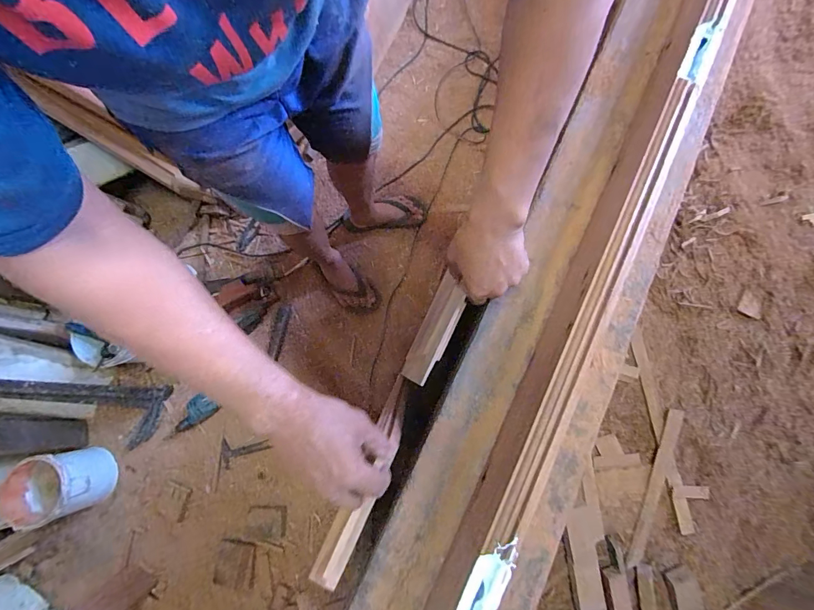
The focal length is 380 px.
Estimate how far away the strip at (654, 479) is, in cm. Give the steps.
Edge pixels: (678, 410), (633, 567)
Physical span: about 29.9 cm
Span in pixels = sqrt((678 - 633)^2 + (567 - 410)^2) = 163 px
Distance = focal length * physical span / span in pixels = 380 * 29.9 / 163 = 69.7 cm
